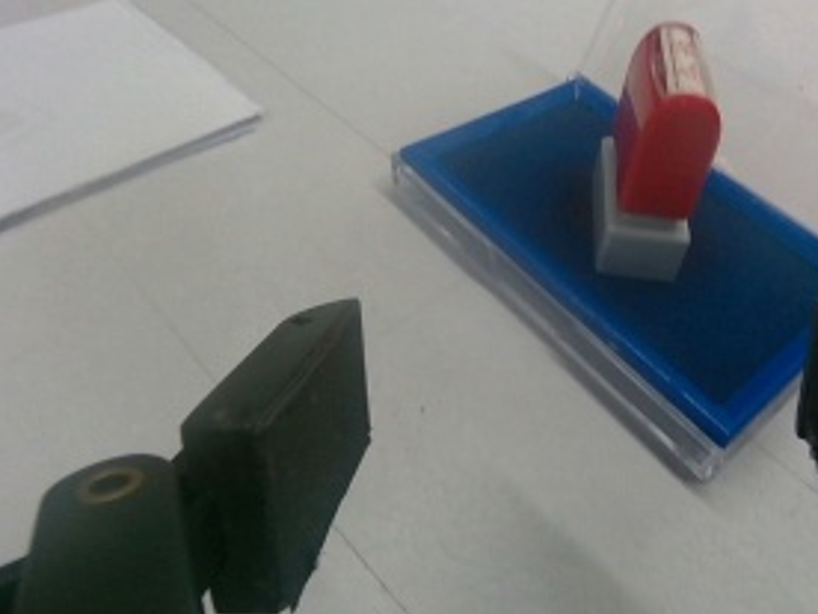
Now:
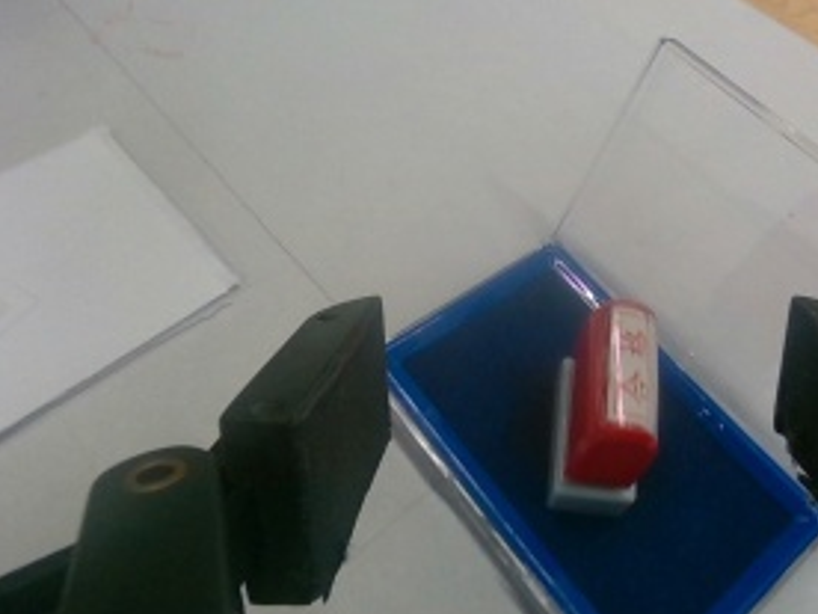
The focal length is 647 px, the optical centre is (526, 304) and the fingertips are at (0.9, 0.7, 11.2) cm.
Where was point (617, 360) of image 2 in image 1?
[672, 56]
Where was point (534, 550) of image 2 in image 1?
[588, 302]
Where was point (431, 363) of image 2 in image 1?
[467, 160]
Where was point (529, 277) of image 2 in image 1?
[554, 104]
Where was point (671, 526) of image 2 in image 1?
[724, 292]
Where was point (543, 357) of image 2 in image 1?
[578, 158]
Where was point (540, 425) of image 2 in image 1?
[582, 209]
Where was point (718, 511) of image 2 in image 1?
[771, 280]
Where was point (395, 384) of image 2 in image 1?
[434, 173]
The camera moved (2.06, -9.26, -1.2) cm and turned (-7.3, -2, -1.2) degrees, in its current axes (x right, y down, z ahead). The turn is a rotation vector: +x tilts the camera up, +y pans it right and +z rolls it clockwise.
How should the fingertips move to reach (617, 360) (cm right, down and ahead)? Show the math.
In image 1: (672, 56)
Lens distortion: small
Corrected for the turn = (672, 56) rotated by (7.3, 2, 1.2) degrees = (712, -43)
Shift in y = -43 - 360 = -403 px
Pixels from centre = -43 - 304 = -347 px
Depth = (focal length * move down - pixels from centre * move ahead) / shift = (647 * (-9.26) - (-347) * (-1.2)) / (-403) = (-5991.22 - 416.4) / (-403) = -6407.62 / (-403) = 15.9 cm
Right of the camera = (x - centre x) * depth / focal length = (617 - 526) * 15.9 / 647 = 2.2 cm
Down from the camera = (y - centre y) * depth / focal length = (360 - 304) * 15.9 / 647 = 1.4 cm
Offset = (right, down, depth) - fingertips = (2.2, 1.4, 15.9) - (0.9, 0.7, 11.2) = (1.3, 0.7, 4.7) cm
Is that point where the fingertips would close? no
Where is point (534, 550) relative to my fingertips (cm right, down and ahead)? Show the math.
In image 1: (588, 302)
Lens distortion: small
Corrected for the turn = (588, 302) rotated by (7.3, 2, 1.2) degrees = (612, 220)
Shift in y = 220 - 550 = -330 px
Pixels from centre = 220 - 304 = -84 px
Depth = (focal length * move down - pixels from centre * move ahead) / shift = (647 * (-9.26) - (-84) * (-1.2)) / (-330) = (-5991.22 - 100.8) / (-330) = -6092.02 / (-330) = 18.5 cm
Right of the camera = (x - centre x) * depth / focal length = (534 - 526) * 18.5 / 647 = 0.2 cm
Down from the camera = (y - centre y) * depth / focal length = (550 - 304) * 18.5 / 647 = 7.0 cm
Offset = (right, down, depth) - fingertips = (0.2, 7.0, 18.5) - (0.9, 0.7, 11.2) = (-0.7, 6.3, 7.3) cm
Is that point where the fingertips would close? no
